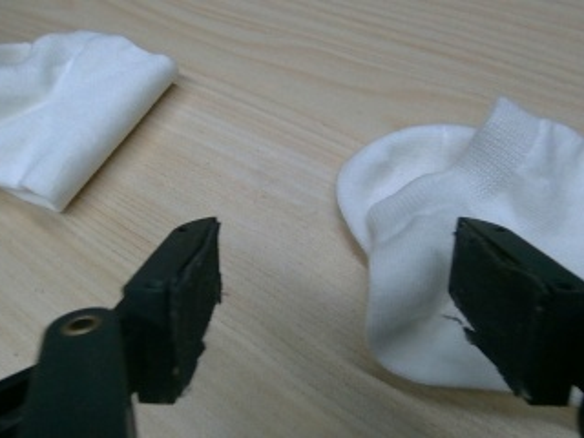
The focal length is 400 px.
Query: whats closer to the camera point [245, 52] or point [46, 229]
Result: Point [46, 229]
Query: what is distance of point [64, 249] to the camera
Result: 14.8 cm
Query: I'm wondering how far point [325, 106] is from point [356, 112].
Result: 1.4 cm
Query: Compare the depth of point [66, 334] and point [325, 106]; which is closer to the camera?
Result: Point [66, 334]
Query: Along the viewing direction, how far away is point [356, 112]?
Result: 16.9 cm
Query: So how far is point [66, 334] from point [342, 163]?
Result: 11.6 cm
